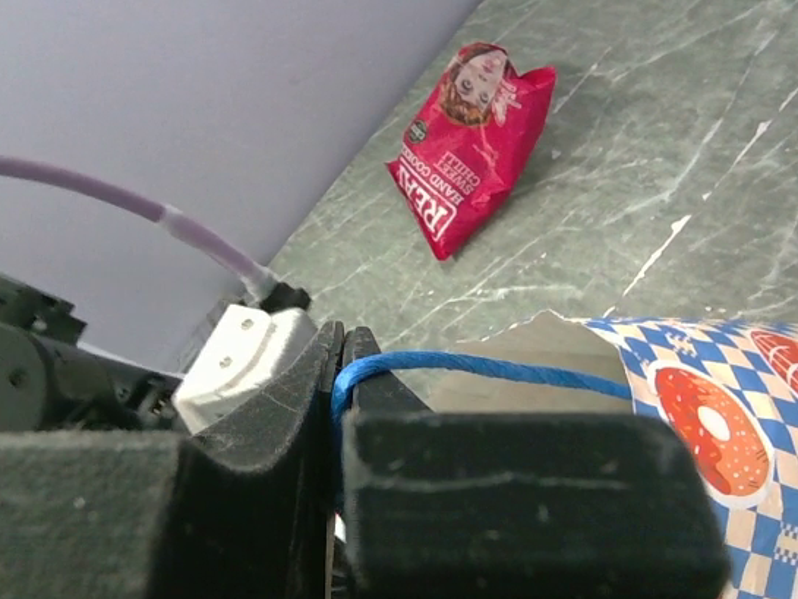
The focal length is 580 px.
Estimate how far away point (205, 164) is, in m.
0.849
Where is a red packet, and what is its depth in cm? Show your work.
Location: (473, 134)
Edges: (419, 221), (516, 71)
Span in pixels = √((516 - 419)² + (221 - 71)²) = 179 px
Real span ≈ 20.5 cm
Distance = focal length × real span / span in pixels = 580 × 20.5 / 179 = 66.4 cm
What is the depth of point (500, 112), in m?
0.646
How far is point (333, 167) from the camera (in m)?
0.956
